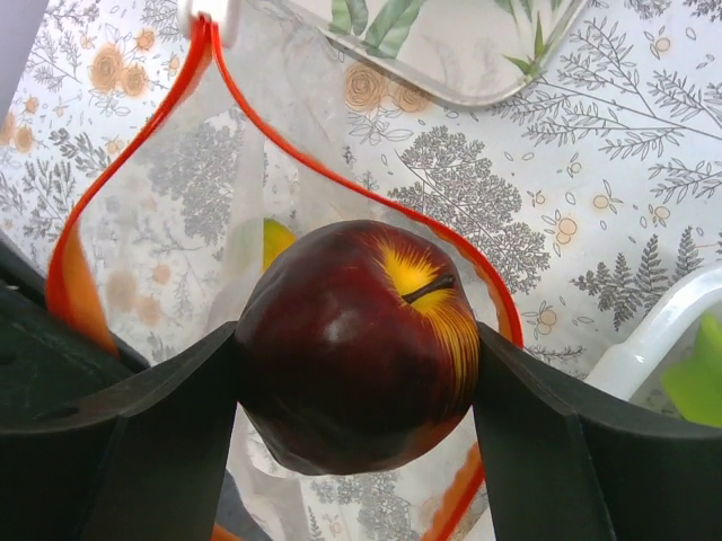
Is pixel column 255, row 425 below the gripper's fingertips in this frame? yes
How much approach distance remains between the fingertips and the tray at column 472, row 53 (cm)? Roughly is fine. 23 centimeters
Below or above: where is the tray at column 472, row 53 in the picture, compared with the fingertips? above
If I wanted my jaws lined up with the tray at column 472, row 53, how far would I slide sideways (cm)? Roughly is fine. 8 centimeters to the right
